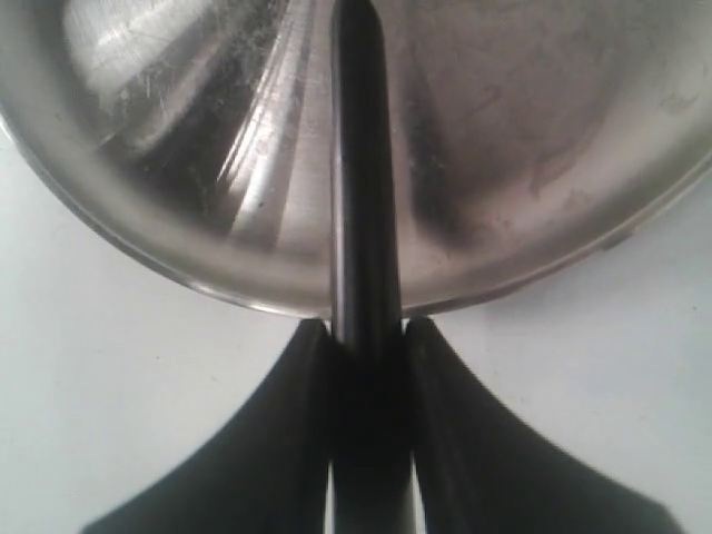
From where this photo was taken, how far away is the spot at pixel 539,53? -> That's 15.2 centimetres.
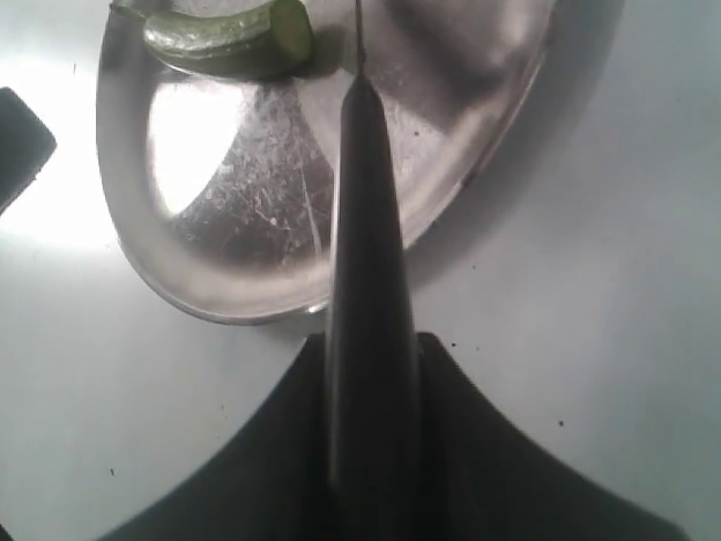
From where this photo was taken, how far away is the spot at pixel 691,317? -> That's 14.6 centimetres.
